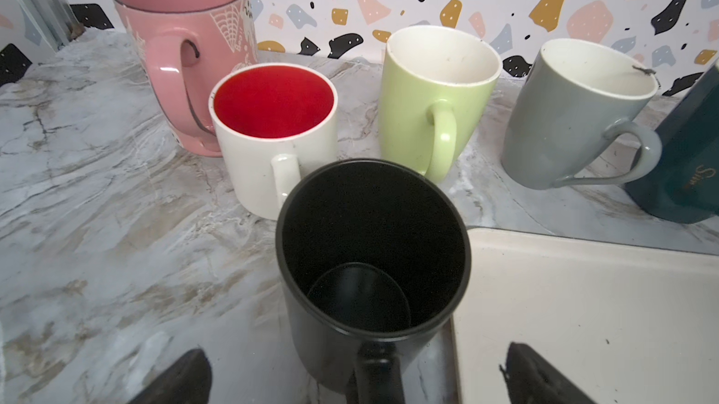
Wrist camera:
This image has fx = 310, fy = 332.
1. Distance between end-effector fingertips and the green mug @ (443, 67)?
A. 22.4 centimetres
B. 41.8 centimetres
A. 22.4 centimetres
2. hmm, the pink mug @ (207, 47)... left of my hand or right?
A. left
B. right
A. left
3. How far must I push the gripper forward so the fingertips line up with the pink mug @ (207, 47)?
A. 10.4 centimetres
B. 16.0 centimetres
B. 16.0 centimetres
4. In the end effector frame, what up/down move lines me up with the pink mug @ (207, 47)?
A. up by 7.3 centimetres
B. down by 7.3 centimetres
A. up by 7.3 centimetres
